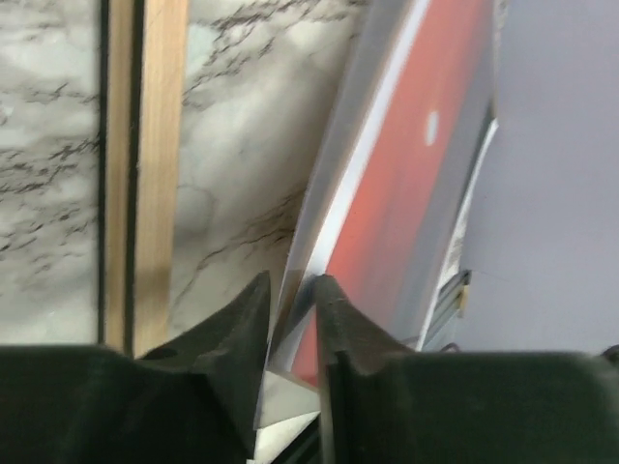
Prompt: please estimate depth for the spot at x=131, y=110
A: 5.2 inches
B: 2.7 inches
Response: A

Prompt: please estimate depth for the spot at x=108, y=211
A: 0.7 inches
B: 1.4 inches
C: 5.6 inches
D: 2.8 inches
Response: C

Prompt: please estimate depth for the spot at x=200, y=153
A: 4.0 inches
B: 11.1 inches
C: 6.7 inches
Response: C

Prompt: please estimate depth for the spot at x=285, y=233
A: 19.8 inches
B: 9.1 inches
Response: B

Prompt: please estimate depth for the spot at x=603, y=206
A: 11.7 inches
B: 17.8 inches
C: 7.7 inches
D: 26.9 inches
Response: B

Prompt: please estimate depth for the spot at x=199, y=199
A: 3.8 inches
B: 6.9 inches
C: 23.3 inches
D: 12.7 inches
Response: B

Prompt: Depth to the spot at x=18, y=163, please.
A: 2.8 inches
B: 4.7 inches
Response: B

